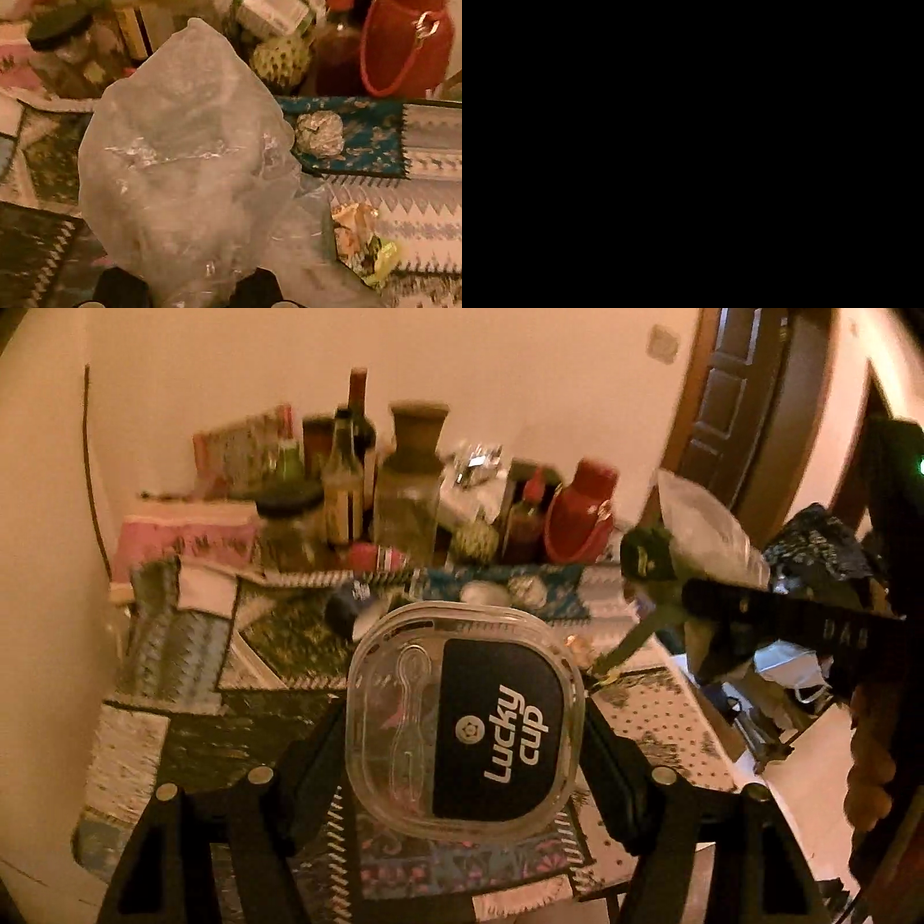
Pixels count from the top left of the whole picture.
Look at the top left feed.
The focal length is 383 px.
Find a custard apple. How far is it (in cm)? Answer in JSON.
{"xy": [274, 56], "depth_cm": 44.1}
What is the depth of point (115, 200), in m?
0.104
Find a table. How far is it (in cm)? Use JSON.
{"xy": [429, 205], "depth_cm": 32.1}
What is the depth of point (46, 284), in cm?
36.4
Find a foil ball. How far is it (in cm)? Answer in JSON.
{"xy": [319, 134], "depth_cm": 37.2}
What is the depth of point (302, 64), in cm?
45.0
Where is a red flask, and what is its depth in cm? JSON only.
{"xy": [409, 26], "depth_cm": 31.2}
